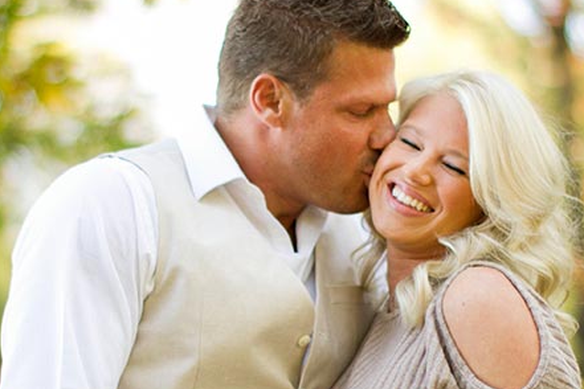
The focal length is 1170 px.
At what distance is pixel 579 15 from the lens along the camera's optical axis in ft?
41.4

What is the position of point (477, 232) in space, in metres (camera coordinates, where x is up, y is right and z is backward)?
(-0.08, 0.40, -2.54)

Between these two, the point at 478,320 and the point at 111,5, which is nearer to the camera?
the point at 478,320

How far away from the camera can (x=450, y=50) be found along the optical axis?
42.3 ft

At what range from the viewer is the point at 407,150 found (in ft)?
8.72

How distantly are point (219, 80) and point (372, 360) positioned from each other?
2.68 ft

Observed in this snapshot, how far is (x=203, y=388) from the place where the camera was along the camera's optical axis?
239 centimetres

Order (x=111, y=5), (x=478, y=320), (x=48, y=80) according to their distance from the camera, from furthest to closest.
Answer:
(x=111, y=5) → (x=48, y=80) → (x=478, y=320)

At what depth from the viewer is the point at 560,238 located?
103 inches

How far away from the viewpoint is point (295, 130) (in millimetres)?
2748

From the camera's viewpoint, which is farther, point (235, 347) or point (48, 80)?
point (48, 80)

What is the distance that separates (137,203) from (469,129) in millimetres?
732

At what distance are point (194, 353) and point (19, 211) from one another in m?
7.52

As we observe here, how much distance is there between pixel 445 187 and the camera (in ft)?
8.42

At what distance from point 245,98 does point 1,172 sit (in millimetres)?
5478

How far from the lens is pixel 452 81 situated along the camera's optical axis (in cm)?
265

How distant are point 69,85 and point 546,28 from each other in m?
6.42

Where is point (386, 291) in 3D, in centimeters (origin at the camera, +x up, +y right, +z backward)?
(-24, 23, -284)

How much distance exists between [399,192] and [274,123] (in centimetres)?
35

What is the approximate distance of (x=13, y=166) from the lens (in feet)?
28.7

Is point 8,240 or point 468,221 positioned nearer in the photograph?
point 468,221

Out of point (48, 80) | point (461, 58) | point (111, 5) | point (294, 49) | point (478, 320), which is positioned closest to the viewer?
point (478, 320)

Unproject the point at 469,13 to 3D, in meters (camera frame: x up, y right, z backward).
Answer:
(1.94, 1.91, -12.79)
